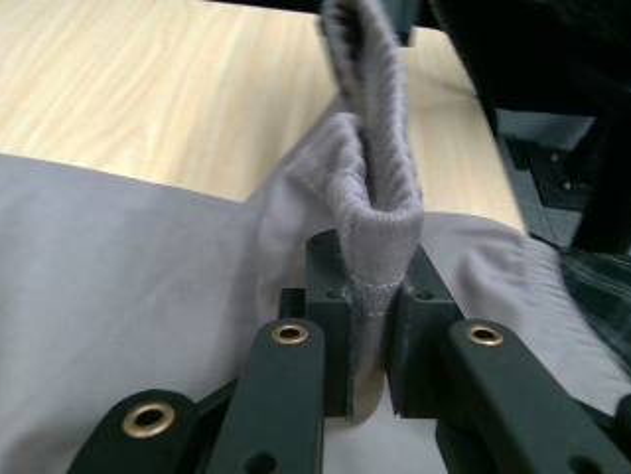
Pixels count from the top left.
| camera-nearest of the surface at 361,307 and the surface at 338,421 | surface at 361,307 |
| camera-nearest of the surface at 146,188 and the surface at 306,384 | surface at 306,384 |
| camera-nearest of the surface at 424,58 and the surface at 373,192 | surface at 373,192 |
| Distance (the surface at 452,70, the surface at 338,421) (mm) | 313 |
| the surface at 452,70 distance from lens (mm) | 364 |
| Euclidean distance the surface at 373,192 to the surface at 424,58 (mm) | 330 |
